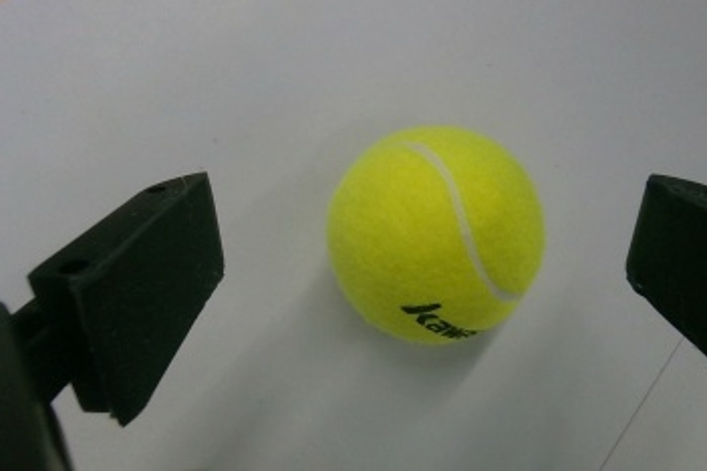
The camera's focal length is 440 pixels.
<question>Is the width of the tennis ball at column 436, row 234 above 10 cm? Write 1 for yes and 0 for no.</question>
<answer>0</answer>
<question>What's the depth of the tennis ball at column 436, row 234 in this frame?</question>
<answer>around 10.6 cm</answer>
